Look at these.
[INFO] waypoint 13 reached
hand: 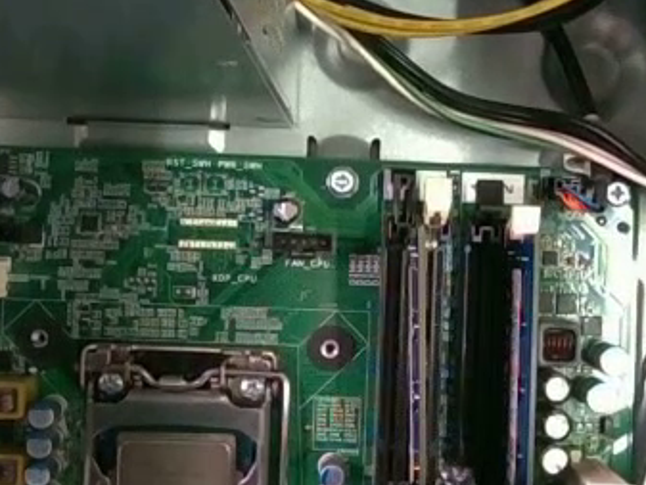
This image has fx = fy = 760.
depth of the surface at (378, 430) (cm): 20
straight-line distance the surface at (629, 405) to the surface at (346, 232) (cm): 9
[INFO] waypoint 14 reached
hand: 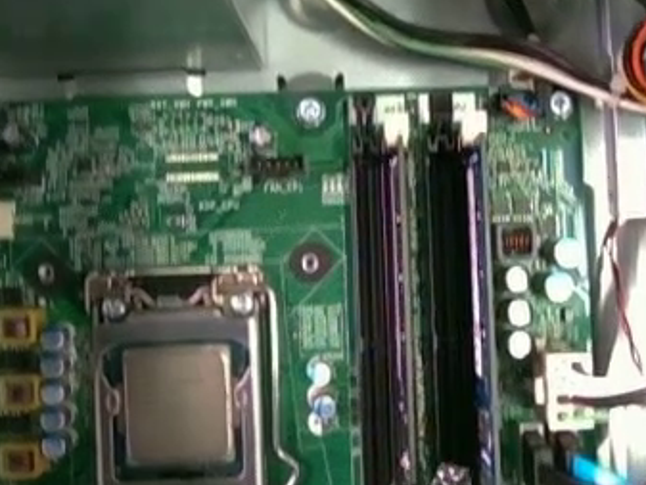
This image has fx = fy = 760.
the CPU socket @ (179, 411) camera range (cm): 21
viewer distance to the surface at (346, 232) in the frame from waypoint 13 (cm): 20
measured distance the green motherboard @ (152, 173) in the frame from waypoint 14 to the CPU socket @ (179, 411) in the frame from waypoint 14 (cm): 7
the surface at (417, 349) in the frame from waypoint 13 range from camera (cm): 19
